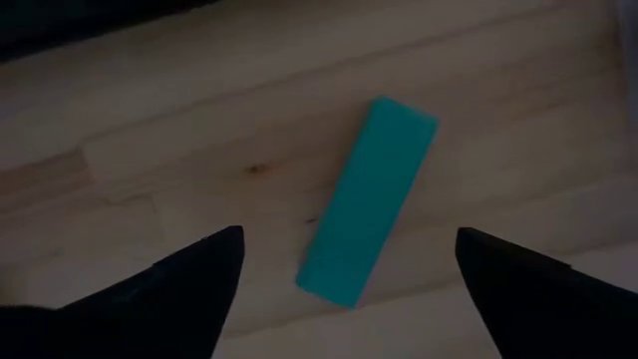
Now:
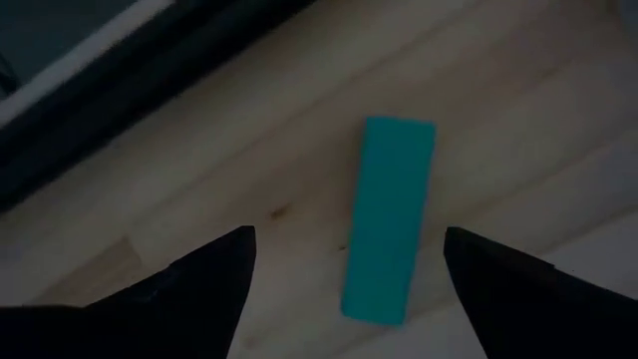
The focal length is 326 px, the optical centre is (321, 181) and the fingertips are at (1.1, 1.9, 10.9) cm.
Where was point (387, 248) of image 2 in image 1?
[359, 232]
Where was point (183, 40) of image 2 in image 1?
out of view
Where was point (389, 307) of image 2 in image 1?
[344, 291]
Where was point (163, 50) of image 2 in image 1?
out of view
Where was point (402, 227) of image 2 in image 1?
[379, 215]
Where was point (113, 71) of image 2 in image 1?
out of view
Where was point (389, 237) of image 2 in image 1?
[364, 222]
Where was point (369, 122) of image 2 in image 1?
[376, 101]
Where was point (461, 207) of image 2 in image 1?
[438, 208]
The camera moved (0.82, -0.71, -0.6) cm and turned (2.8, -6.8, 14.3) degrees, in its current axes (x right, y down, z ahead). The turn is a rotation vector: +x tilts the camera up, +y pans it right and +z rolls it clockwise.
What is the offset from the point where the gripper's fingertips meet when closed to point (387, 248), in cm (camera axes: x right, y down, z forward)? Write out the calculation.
Match in image 1: (359, 232)
Lens distortion: small
Without the rotation = (359, 232) rotated by (-2.8, 6.8, -14.3) degrees = (413, 233)
Disparity in x = 413 - 387 = 26 px
Pixels from centre = 413 - 321 = 92 px
Depth = (focal length · move right - pixels from centre · move ahead) / disparity = (326 · 0.82 - 92 · (-0.6)) / 26 = (267.32 - (-55.2)) / 26 = 322.52 / 26 = 12.4 cm
Right of the camera = (x - centre x) · depth / focal length = (387 - 321) · 12.4 / 326 = 2.5 cm
Down from the camera = (y - centre y) · depth / focal length = (248 - 181) · 12.4 / 326 = 2.5 cm
Offset = (right, down, depth) - fingertips = (2.5, 2.5, 12.4) - (1.1, 1.9, 10.9) = (1.4, 0.6, 1.5) cm
Is that point where the fingertips would close? maybe
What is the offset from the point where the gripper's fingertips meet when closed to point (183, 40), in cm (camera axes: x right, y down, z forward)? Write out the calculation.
Match in image 1: out of view, so can't triangulate
Estimated depth ≈ 11.9 cm
Right of the camera = (x - centre x) · depth / focal length = (183 - 321) · 11.9 / 326 = -5.0 cm
Down from the camera = (y - centre y) · depth / focal length = (40 - 181) · 11.9 / 326 = -5.1 cm
Offset = (right, down, depth) - fingertips = (-5.0, -5.1, 11.9) - (1.1, 1.9, 10.9) = (-6.1, -7.0, 1.0) cm
Is that point where the fingertips would close? no
